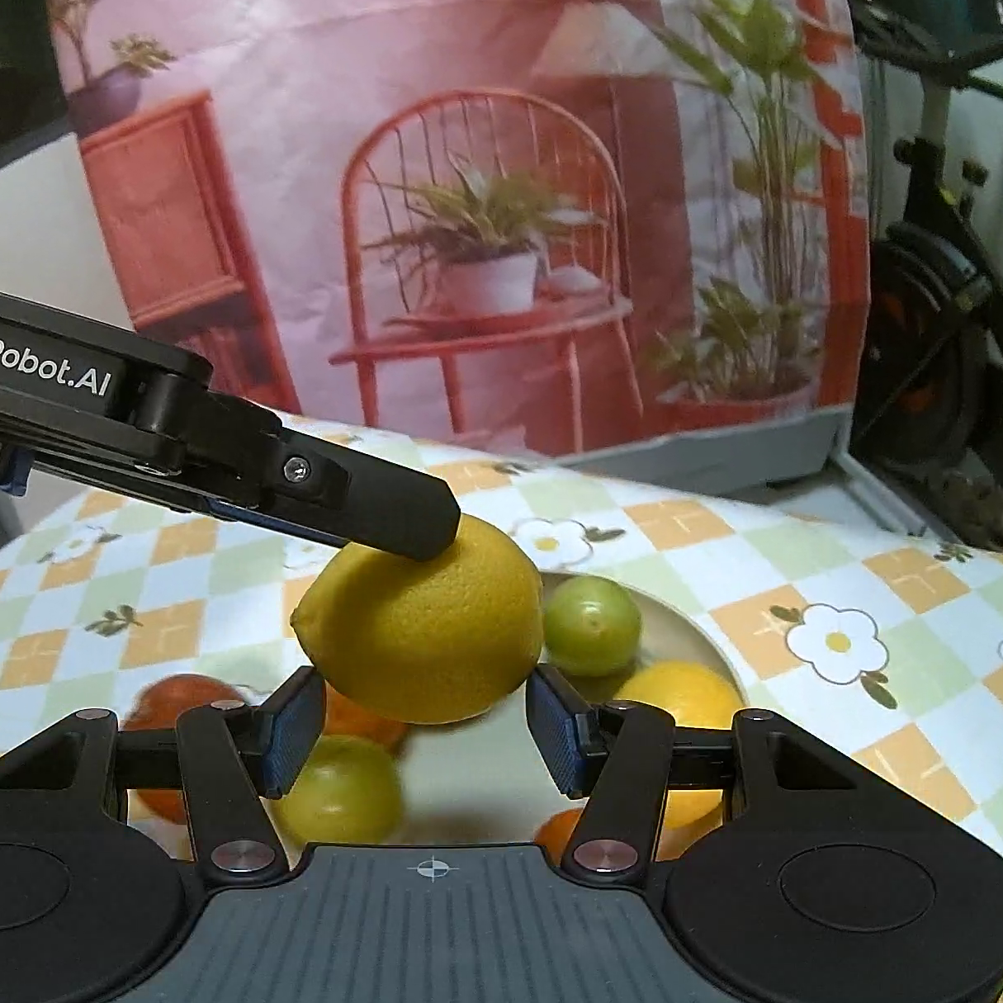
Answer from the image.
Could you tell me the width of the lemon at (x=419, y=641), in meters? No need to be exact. I'd estimate 0.06 m.
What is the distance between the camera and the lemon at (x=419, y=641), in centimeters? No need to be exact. I'd say 13 cm.
